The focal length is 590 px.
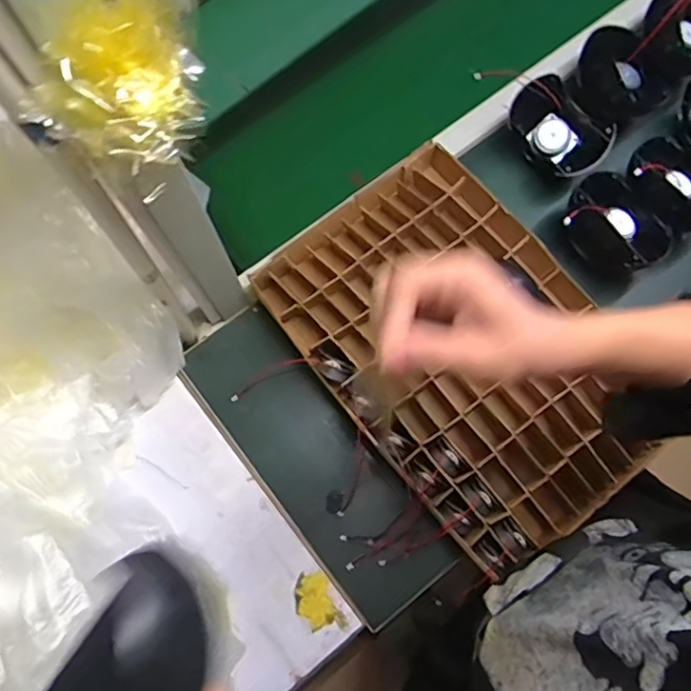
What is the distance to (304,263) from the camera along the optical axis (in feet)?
2.356

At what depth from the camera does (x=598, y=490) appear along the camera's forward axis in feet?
2.160

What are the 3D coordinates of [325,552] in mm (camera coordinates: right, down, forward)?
(-22, 238, 677)

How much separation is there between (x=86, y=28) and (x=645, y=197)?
0.653 m

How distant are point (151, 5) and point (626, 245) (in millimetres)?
588

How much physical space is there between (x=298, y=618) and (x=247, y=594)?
61 mm

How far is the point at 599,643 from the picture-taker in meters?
0.342

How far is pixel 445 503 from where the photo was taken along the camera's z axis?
25.41 inches

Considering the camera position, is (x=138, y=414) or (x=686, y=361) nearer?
(x=686, y=361)

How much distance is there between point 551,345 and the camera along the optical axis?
0.334 meters

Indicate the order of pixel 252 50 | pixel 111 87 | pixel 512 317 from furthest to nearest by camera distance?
pixel 252 50, pixel 512 317, pixel 111 87

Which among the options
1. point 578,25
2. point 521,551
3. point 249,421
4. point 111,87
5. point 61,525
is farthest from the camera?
point 578,25

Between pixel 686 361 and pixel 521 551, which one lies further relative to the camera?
pixel 521 551

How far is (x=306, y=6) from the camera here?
1064 millimetres

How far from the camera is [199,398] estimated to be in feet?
2.361

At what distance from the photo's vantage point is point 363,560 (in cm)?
67.3

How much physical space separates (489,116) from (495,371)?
61.7 cm

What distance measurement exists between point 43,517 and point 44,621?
0.328ft

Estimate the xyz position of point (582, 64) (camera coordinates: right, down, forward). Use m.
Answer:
(0.310, -0.369, 0.772)

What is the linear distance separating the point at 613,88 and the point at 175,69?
0.647 meters

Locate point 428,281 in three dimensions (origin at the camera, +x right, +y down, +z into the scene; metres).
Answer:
(0.045, -0.035, 0.319)

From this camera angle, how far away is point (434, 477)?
2.135 ft
